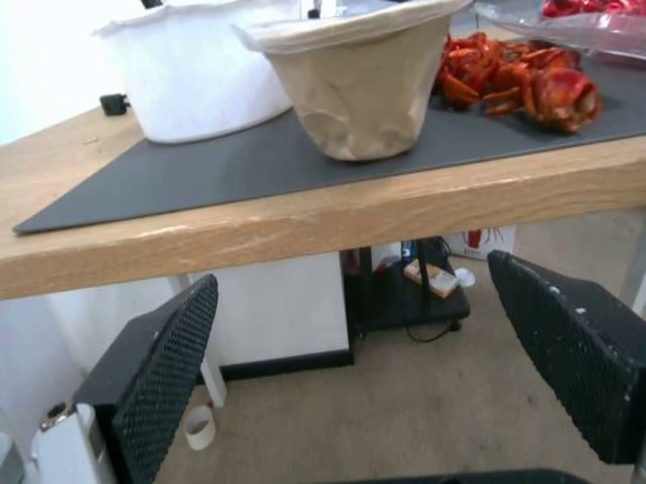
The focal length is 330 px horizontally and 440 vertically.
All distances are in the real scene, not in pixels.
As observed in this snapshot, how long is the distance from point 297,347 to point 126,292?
1.807ft

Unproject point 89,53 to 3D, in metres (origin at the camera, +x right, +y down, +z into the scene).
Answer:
(-0.538, -0.330, 0.749)

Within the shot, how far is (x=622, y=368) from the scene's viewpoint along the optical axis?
6.4 cm

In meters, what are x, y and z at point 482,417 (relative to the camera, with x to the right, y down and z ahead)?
(0.446, 0.362, 0.895)

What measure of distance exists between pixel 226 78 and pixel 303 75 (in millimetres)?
165

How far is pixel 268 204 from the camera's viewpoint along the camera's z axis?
7.63 inches

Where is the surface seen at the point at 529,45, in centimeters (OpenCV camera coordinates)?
(17.4, -12.5, 27.1)

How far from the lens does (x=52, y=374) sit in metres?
0.965

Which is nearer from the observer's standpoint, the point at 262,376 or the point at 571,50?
the point at 571,50

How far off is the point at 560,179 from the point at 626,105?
0.328 ft

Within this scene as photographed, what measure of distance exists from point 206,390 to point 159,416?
1.134m

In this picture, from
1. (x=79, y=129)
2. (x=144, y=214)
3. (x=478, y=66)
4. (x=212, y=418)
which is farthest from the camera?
(x=212, y=418)

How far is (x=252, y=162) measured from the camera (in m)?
0.253

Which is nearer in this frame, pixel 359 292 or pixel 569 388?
pixel 569 388

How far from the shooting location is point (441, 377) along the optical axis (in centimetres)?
101.1

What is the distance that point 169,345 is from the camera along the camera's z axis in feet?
0.282

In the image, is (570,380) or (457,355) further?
(457,355)

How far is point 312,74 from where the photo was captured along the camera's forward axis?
164mm

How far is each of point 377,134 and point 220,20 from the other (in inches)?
6.90

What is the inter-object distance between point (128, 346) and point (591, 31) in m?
0.264

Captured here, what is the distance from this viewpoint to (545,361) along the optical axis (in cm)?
8.9

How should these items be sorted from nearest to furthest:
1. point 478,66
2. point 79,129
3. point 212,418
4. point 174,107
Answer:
point 478,66 < point 174,107 < point 79,129 < point 212,418

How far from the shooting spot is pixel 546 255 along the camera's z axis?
4.330 ft
